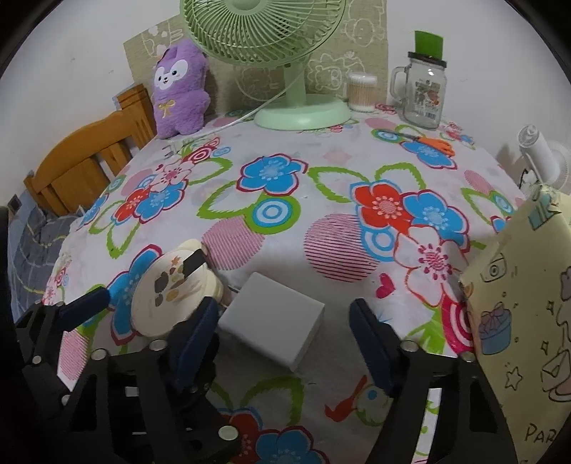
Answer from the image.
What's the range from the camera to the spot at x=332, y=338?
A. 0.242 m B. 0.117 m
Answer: B. 0.117 m
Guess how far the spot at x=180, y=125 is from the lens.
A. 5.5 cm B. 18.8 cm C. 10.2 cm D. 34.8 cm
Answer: D. 34.8 cm
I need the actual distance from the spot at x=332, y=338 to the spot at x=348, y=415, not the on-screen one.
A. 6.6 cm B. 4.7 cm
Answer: B. 4.7 cm
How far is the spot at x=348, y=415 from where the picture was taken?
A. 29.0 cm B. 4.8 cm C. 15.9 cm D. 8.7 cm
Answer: D. 8.7 cm
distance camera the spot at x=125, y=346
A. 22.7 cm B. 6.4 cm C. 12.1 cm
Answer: C. 12.1 cm
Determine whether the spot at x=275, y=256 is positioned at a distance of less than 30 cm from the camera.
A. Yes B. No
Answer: A. Yes
